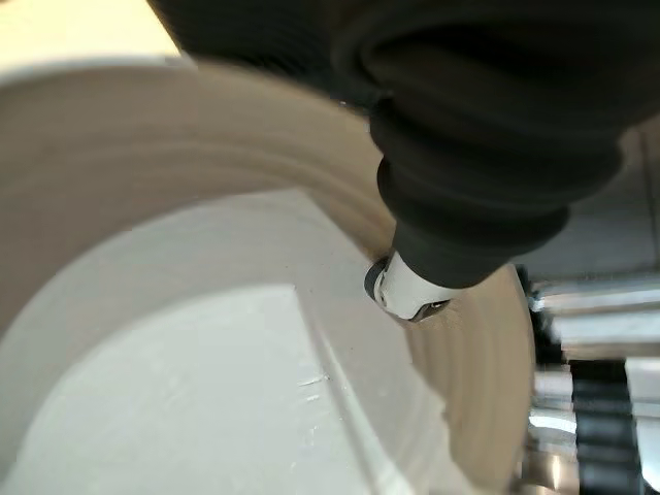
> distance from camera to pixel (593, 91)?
7.3 cm
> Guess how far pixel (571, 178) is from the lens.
8.0 cm
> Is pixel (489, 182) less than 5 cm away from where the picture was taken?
No
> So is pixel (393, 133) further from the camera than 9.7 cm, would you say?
No
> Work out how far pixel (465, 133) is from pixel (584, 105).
3.2 cm
